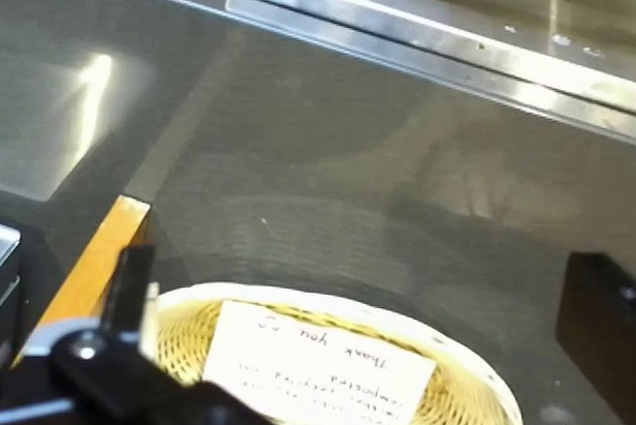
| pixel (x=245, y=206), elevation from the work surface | 0 centimeters |
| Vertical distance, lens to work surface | 36 centimeters |
